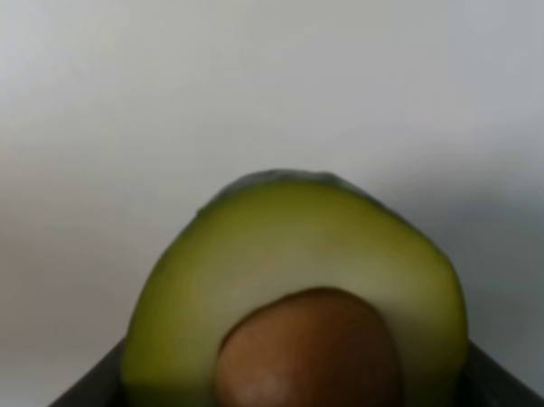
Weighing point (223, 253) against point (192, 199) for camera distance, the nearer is point (223, 253).
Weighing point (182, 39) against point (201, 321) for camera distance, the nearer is point (201, 321).
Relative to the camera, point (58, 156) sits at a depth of 13.3 cm.
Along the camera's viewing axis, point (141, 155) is 13.1 cm out.
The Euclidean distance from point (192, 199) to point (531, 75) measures 8.0 cm.
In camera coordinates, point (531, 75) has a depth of 11.5 cm.
